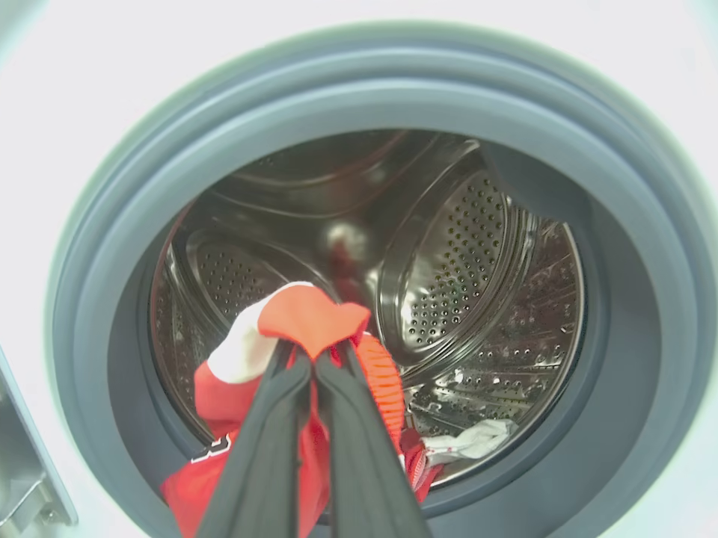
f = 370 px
[INFO] the surface at 298,32 vs the surface at 17,459 farther: The surface at 17,459
[INFO] depth diff the surface at 596,389 - the surface at 412,121: 7.7 centimeters
[INFO] 3D dist the surface at 596,389 to the surface at 104,247: 27.7 centimeters
[INFO] est. distance the surface at 298,32 to the surface at 166,208: 8.7 centimeters
[INFO] lens-to-surface at 97,88 distance: 13.1 centimeters
[INFO] the surface at 17,459 to the surface at 97,88 dist: 21.6 centimeters
[INFO] depth of the surface at 104,247: 15.0 centimeters
